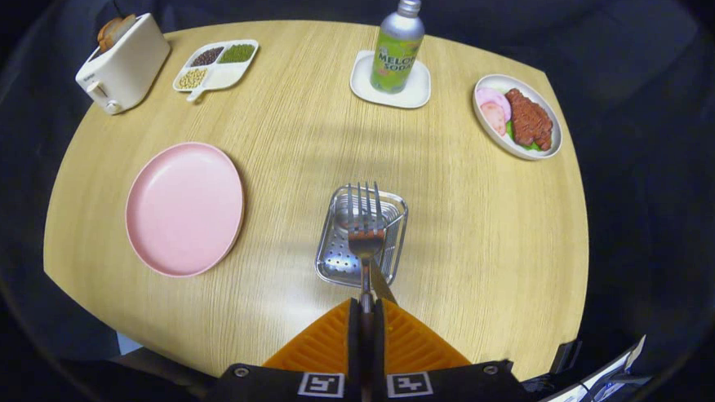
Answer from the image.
The camera's distance to the soda bottle at column 397, row 45 comes out to 286 millimetres.
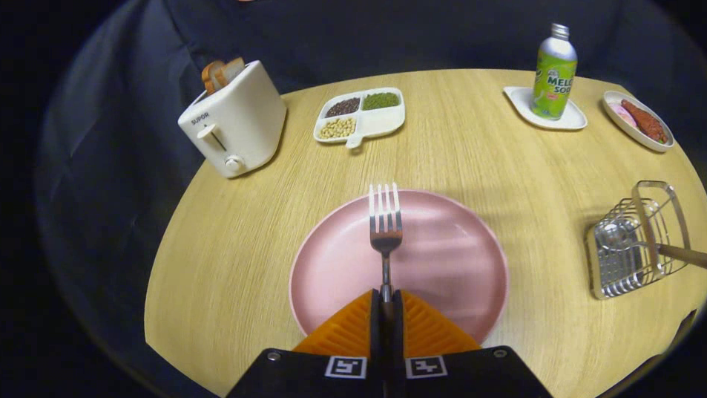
The camera's distance to the spot at pixel column 348, row 324 comes out to 102 millimetres.
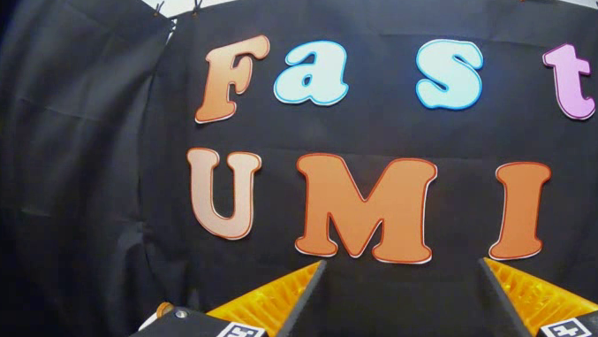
The camera's distance to the spot at pixel column 329, row 166 comes out to 717 millimetres.
